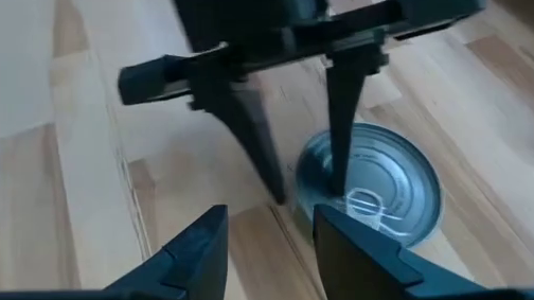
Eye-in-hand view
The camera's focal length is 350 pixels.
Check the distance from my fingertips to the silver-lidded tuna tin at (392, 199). The fingertips are 115 millimetres from the silver-lidded tuna tin at (392, 199).
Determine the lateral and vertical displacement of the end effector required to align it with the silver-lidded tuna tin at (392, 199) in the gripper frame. To center the silver-lidded tuna tin at (392, 199) on the tool axis, the gripper moves 75 millimetres to the right and 35 millimetres down.
